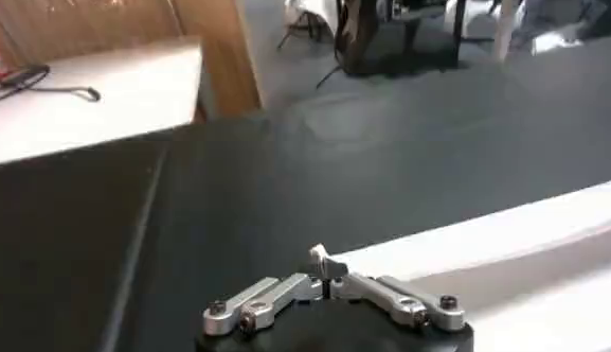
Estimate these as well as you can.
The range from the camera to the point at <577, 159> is 38.8 centimetres.
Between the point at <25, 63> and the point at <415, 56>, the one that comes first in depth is the point at <25, 63>.
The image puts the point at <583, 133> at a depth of 42.1 centimetres.
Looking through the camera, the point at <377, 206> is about 38.2 centimetres away.
